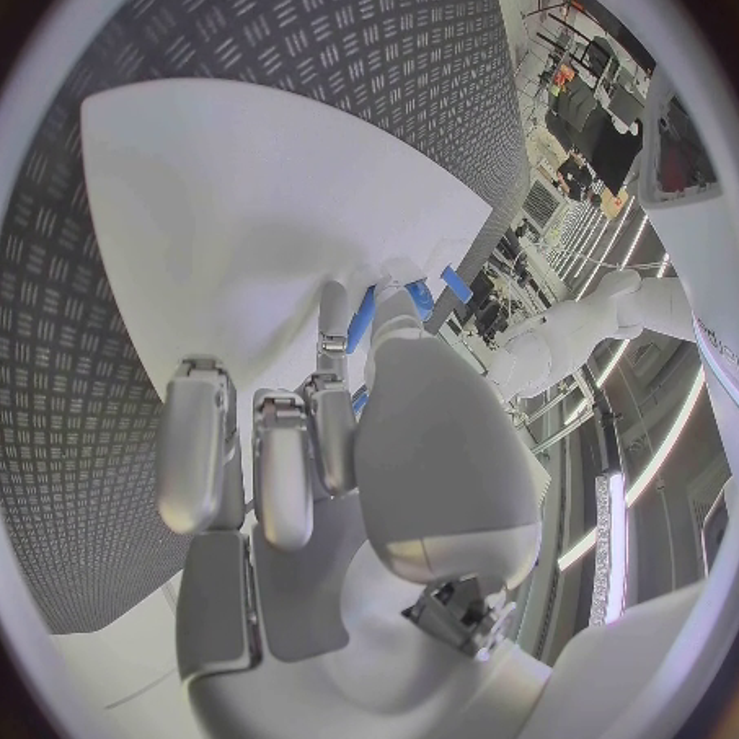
farthest of the spot at pixel (252, 263) and the spot at pixel (537, 221): The spot at pixel (537, 221).
farthest of the spot at pixel (366, 300) and the spot at pixel (400, 180): The spot at pixel (366, 300).
the spot at pixel (304, 245) depth value: 9 cm.
the spot at pixel (366, 300) / the spot at pixel (400, 180) distance: 6 cm.
